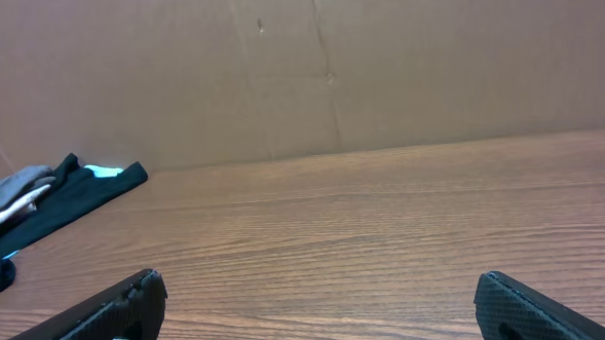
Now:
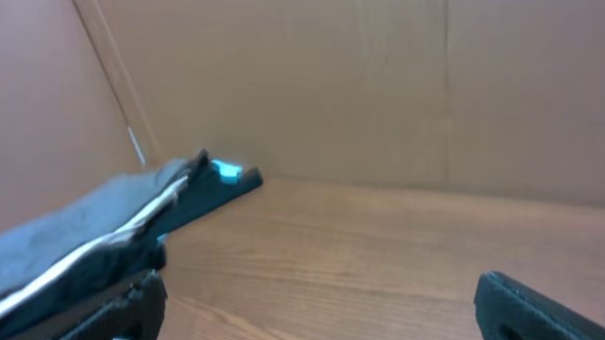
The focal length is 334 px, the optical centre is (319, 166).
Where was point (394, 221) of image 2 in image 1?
[290, 185]
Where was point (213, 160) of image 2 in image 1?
[85, 166]
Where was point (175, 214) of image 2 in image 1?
[31, 226]
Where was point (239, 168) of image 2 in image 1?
[120, 169]
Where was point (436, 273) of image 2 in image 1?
[332, 220]
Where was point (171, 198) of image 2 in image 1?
[25, 210]
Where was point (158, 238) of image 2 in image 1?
[6, 257]
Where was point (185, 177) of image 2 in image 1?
[46, 185]
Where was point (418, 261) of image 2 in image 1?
[314, 213]
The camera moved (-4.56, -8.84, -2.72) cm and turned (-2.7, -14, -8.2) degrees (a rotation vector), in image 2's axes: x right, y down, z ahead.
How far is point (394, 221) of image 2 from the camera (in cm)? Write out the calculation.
Match in image 1: (290, 185)
Lens distortion: small
Corrected for the turn = (290, 185) rotated by (2.7, 14, 8.2) degrees = (371, 171)
Disparity in y = 171 - 221 = -50 px
Pixels from centre = 171 - 166 = 5 px
Depth = (focal length * move down - pixels from centre * move ahead) / disparity = (334 * (-8.84) - 5 * (-2.72)) / (-50) = (-2952.56 - (-13.6)) / (-50) = -2938.96 / (-50) = 58.8 cm
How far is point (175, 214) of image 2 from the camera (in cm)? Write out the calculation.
Match in image 1: (31, 226)
Lens distortion: small
Corrected for the turn = (31, 226) rotated by (2.7, 14, 8.2) degrees = (148, 172)
Disparity in y = 172 - 214 = -42 px
Pixels from centre = 172 - 166 = 6 px
Depth = (focal length * move down - pixels from centre * move ahead) / disparity = (334 * (-8.84) - 6 * (-2.72)) / (-42) = (-2952.56 - (-16.32)) / (-42) = -2936.24 / (-42) = 69.9 cm
